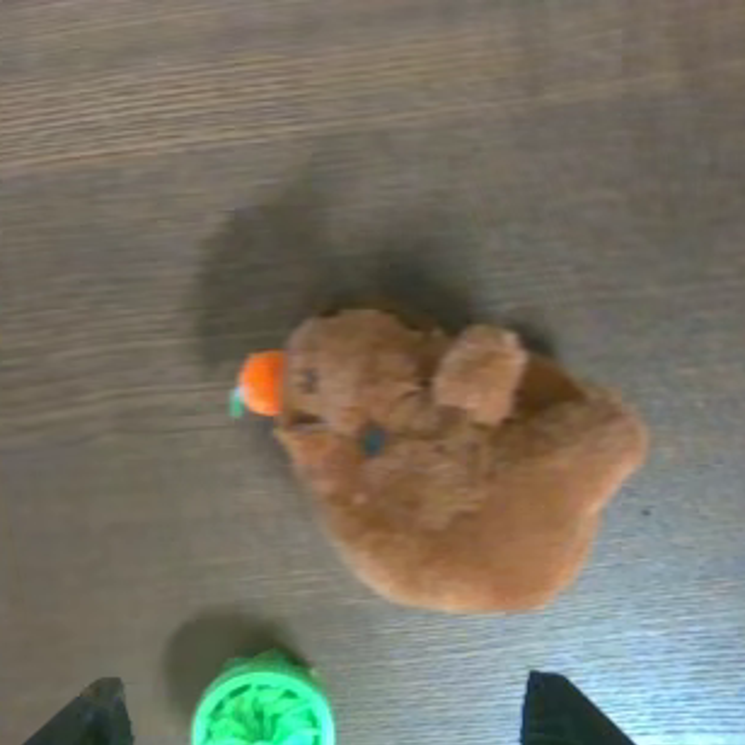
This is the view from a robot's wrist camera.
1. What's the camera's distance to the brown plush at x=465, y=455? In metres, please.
0.223 metres
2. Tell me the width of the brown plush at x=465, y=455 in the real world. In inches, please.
3.9 inches
